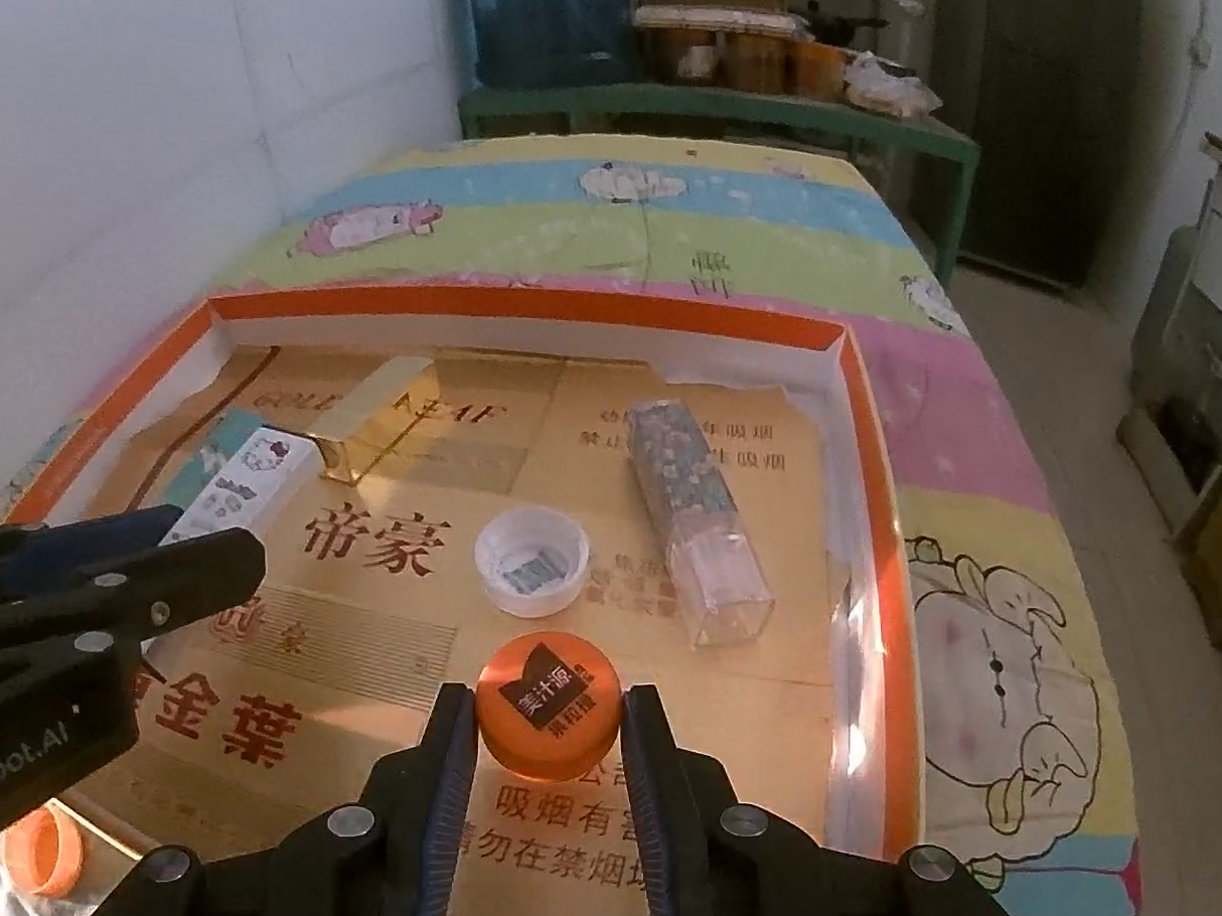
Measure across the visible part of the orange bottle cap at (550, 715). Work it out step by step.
Actual size ~ 3.0 cm
Endpoints: (544, 632), (555, 782)
Size in the image = sqrt((555 - 544)**2 + (782 - 632)**2) = 150 px
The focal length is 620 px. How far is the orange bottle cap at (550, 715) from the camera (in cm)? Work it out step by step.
Distance = focal length * actual size / size in the image = 620 * 3.0 / 150 = 12.4 cm
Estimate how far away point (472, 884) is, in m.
0.124
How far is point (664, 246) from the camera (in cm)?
33.1
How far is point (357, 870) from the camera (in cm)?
6.9
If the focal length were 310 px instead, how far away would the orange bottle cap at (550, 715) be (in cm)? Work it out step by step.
Distance = focal length * actual size / size in the image = 310 * 3.0 / 150 = 6.2 cm
